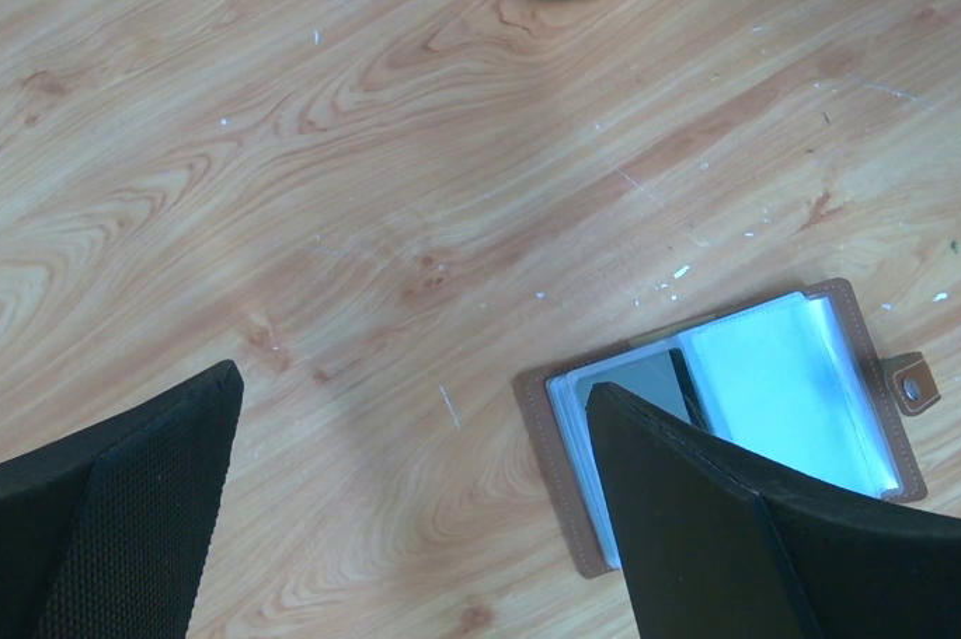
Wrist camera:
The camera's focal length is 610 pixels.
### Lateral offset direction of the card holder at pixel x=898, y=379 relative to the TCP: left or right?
The card holder? right.

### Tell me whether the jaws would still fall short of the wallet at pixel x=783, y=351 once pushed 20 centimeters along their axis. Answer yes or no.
no

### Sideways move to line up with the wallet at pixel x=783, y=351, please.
16.9 centimeters right, approximately.

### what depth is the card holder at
About 25.9 centimeters.

